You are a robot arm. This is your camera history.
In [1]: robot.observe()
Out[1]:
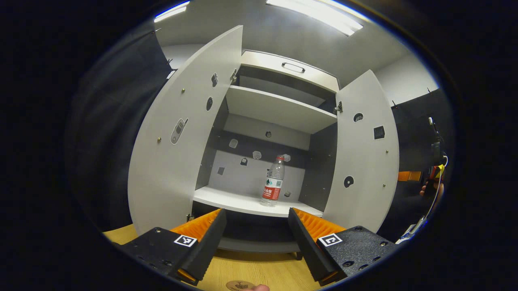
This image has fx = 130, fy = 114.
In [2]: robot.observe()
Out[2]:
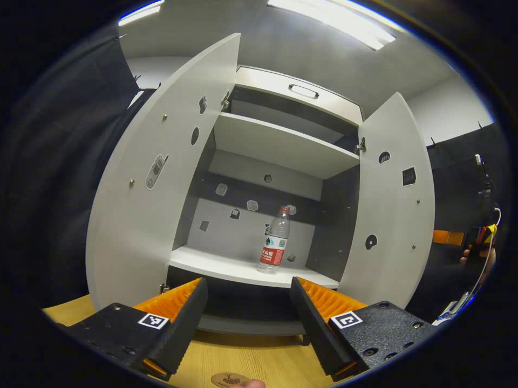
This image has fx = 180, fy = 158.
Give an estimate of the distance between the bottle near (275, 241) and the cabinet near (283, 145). ~13.6 inches
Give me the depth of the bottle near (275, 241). ~17.8 inches
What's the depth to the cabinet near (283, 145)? ~21.7 inches
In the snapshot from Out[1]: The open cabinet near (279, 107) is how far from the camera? ~20.5 inches
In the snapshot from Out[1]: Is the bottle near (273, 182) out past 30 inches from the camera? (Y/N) N
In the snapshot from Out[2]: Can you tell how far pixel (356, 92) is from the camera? ~37.8 inches
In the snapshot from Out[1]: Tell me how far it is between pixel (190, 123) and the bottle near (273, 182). ~13.8 inches
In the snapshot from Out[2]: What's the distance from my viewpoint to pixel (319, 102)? ~20.5 inches
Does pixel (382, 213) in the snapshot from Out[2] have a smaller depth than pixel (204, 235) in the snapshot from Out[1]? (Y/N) N
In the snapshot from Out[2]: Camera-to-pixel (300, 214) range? ~27.1 inches
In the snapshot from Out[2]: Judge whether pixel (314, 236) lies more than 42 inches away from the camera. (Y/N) N
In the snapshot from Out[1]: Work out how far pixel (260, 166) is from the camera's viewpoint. ~25.5 inches
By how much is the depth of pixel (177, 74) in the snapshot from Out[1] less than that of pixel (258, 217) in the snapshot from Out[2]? 20.3 inches
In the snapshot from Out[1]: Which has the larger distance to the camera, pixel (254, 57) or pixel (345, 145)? Pixel (254, 57)
